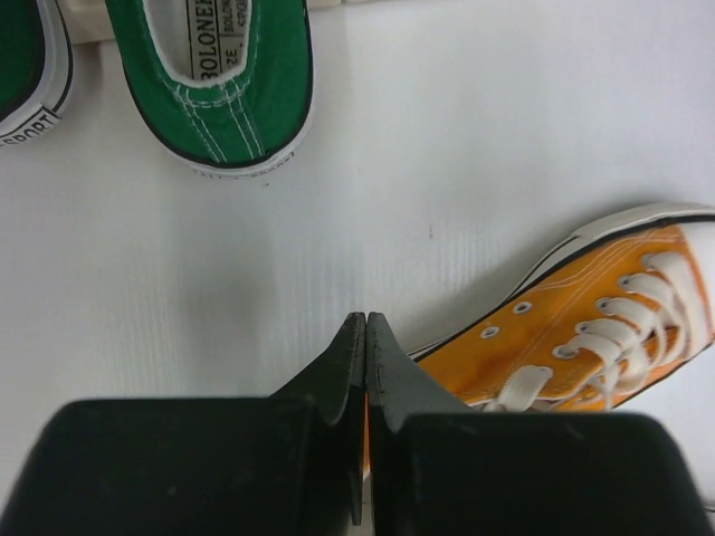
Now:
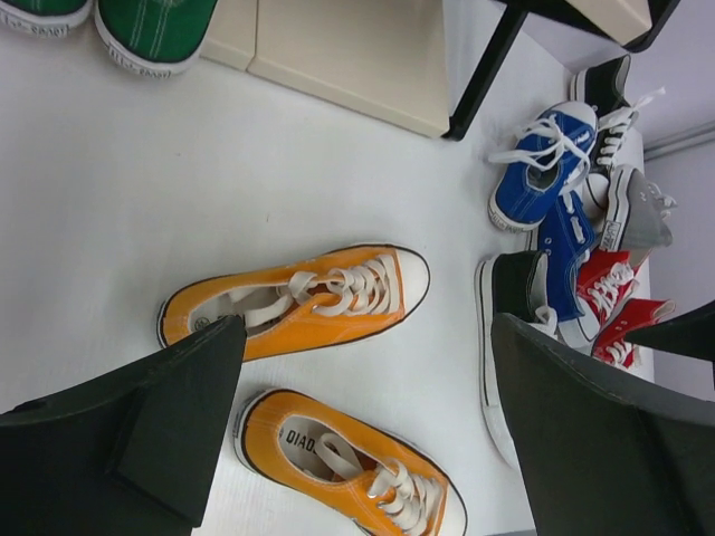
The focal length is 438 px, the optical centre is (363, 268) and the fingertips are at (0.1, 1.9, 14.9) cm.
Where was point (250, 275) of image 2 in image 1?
[427, 376]
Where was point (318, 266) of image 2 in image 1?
[541, 324]
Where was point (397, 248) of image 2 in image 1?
[682, 222]
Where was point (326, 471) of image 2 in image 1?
out of view
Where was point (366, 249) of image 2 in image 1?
[621, 245]
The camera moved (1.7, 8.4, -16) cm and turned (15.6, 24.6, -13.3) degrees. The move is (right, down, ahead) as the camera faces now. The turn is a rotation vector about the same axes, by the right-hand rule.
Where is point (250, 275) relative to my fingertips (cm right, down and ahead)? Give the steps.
In image 1: (427, 376)
Lens distortion: small
Without the rotation = (427, 376) rotated by (-15.6, -24.6, 13.3) degrees = (184, 515)
Shift in y = 515 - 275 = 240 px
Pixels from centre = 515 - 268 = 247 px
Depth = (focal length × move down - pixels from centre × move ahead) / shift = (438 × 8.4 - 247 × (-16)) / 240 = (3679.2 - (-3952)) / 240 = 7631.2 / 240 = 31.8 cm
Right of the camera = (x - centre x) × depth / focal length = (250 - 363) × 31.8 / 438 = -8.2 cm
Down from the camera = (y - centre y) × depth / focal length = (275 - 268) × 31.8 / 438 = 0.5 cm
Offset = (right, down, depth) - fingertips = (-8.2, 0.5, 31.8) - (0.1, 1.9, 14.9) = (-8.3, -1.4, 16.9) cm
If I closed now, would that point be between the fingertips? no
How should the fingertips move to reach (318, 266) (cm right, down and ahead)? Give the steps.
In image 1: (541, 324)
Lens distortion: small
Without the rotation = (541, 324) rotated by (-15.6, -24.6, 13.3) degrees = (319, 464)
Shift in y = 464 - 266 = 198 px
Pixels from centre = 464 - 268 = 196 px
Depth = (focal length × move down - pixels from centre × move ahead) / shift = (438 × 8.4 - 196 × (-16)) / 198 = (3679.2 - (-3136)) / 198 = 6815.2 / 198 = 34.4 cm
Right of the camera = (x - centre x) × depth / focal length = (318 - 363) × 34.4 / 438 = -3.5 cm
Down from the camera = (y - centre y) × depth / focal length = (266 - 268) × 34.4 / 438 = -0.2 cm
Offset = (right, down, depth) - fingertips = (-3.5, -0.2, 34.4) - (0.1, 1.9, 14.9) = (-3.6, -2.1, 19.5) cm
If I closed now, would that point be between the fingertips? no
